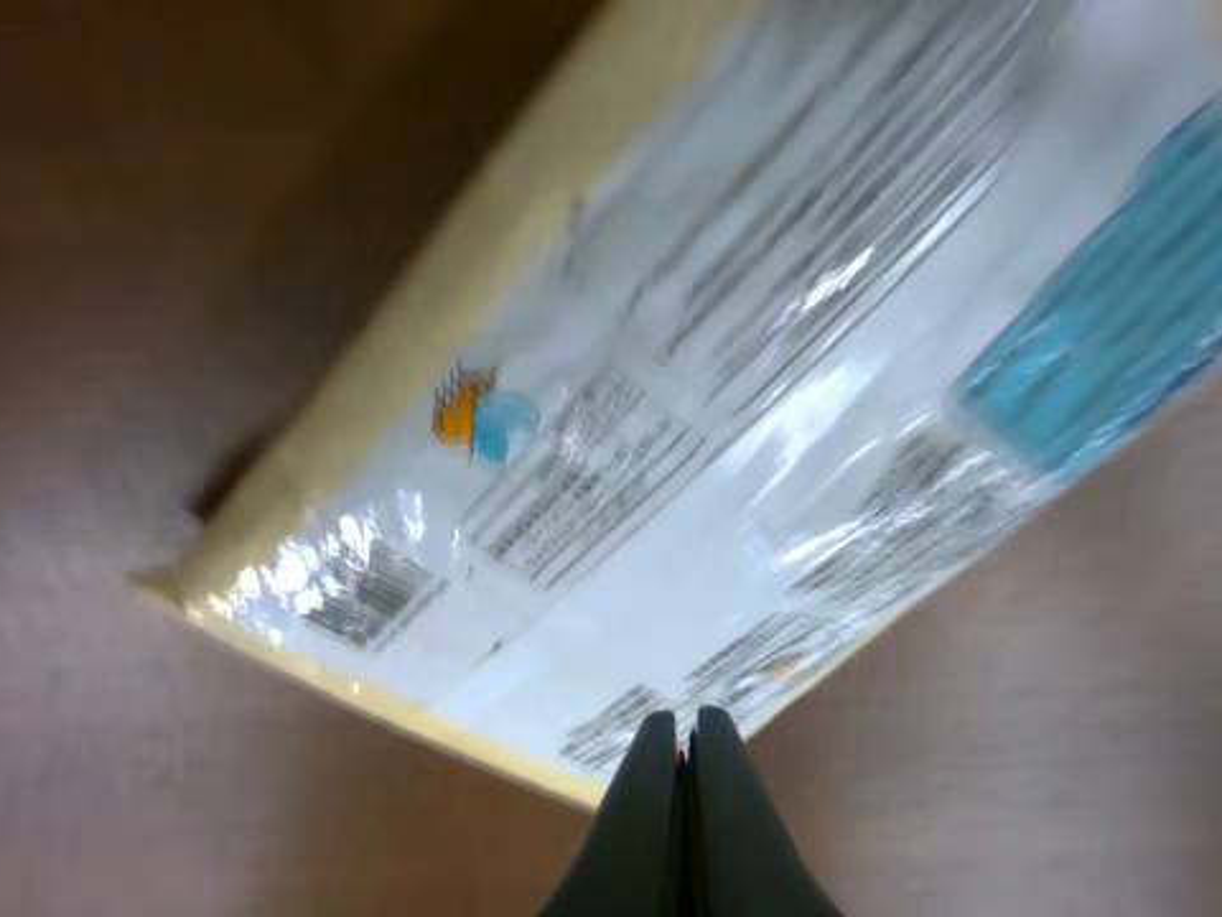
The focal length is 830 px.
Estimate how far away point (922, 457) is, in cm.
16.7
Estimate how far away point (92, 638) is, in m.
0.19
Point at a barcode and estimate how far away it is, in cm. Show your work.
Position in the image: (390, 587)
Endpoints: (341, 575), (407, 623)
Size in pixels = sqrt((407 - 341)^2 + (623 - 575)^2) = 82 px
Real size ≈ 1.8 cm
Distance = focal length * real size / size in pixels = 830 * 1.8 / 82 = 18.2 cm
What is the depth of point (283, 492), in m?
0.17
